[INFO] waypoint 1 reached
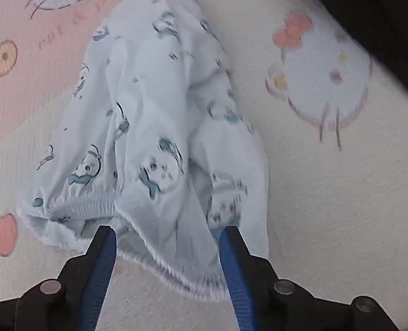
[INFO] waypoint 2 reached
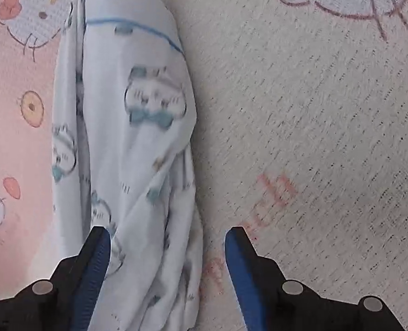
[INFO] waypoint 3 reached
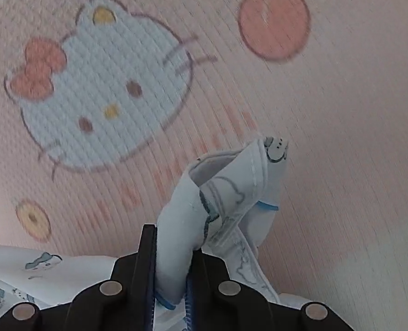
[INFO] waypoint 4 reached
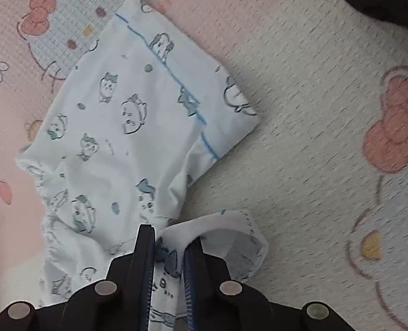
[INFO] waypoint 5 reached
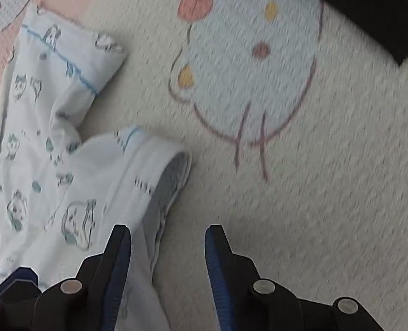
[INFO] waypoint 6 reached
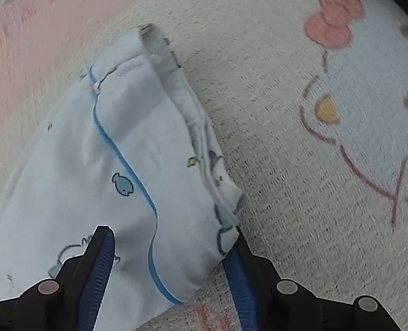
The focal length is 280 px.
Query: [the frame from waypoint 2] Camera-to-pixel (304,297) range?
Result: about 68 mm
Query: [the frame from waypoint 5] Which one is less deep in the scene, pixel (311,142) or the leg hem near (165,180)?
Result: pixel (311,142)
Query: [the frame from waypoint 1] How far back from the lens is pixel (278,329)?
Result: about 63 mm
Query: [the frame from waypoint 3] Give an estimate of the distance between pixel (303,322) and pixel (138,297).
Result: about 48 mm
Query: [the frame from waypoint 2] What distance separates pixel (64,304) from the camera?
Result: about 65 mm
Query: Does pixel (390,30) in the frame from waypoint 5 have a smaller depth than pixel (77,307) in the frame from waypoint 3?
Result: no
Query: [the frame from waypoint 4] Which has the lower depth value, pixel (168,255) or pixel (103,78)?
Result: pixel (168,255)
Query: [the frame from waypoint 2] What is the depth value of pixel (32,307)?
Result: about 58 mm
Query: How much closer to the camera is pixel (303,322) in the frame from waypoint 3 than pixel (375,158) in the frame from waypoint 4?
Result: 69 mm
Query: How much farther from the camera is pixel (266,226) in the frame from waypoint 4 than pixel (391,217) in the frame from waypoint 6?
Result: 51 mm
